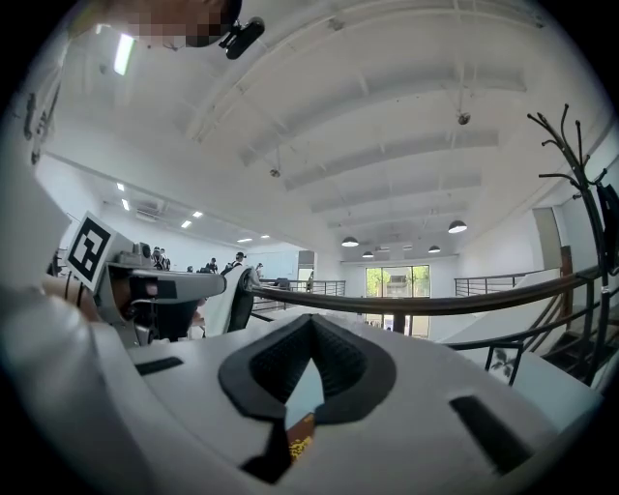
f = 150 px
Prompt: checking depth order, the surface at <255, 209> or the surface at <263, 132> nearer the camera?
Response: the surface at <263, 132>

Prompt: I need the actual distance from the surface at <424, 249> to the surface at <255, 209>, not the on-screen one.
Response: 21.9 ft

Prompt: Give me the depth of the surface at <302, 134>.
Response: 8.1 ft

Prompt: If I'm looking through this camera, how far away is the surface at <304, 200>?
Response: 15.6 ft

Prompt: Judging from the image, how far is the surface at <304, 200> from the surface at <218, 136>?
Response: 10.1 ft

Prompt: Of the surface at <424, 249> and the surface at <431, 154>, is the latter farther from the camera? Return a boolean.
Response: false

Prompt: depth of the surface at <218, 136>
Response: 7.3 ft

